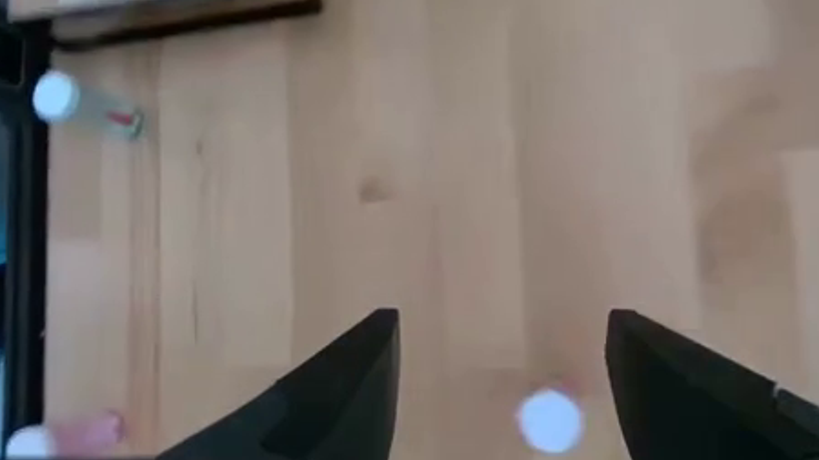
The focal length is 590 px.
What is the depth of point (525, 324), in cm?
33.3
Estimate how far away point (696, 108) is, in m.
0.322
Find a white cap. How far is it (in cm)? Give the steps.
Pixel: (55, 91)
Edges: (56, 71), (56, 122)
Span in the image = 122 − 71 = 51 px
True span ≈ 3.0 cm
Depth = focal length × true span / span in the image = 590 × 3.0 / 51 = 34.7 cm
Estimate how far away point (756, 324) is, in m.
0.307
